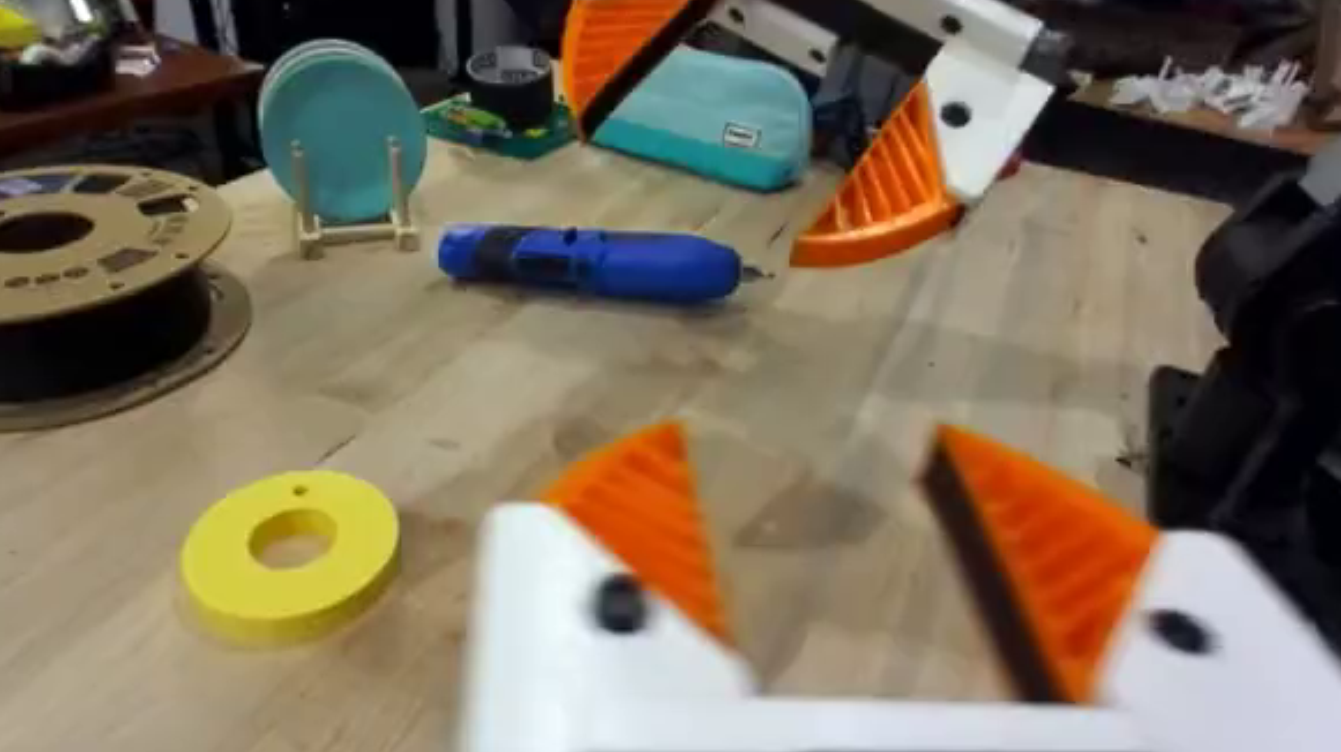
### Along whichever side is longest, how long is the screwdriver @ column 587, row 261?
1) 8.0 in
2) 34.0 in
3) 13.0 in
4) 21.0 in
1) 8.0 in

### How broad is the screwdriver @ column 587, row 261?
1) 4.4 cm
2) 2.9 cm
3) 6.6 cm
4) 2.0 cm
1) 4.4 cm

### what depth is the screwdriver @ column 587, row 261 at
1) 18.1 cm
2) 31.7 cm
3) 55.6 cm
3) 55.6 cm

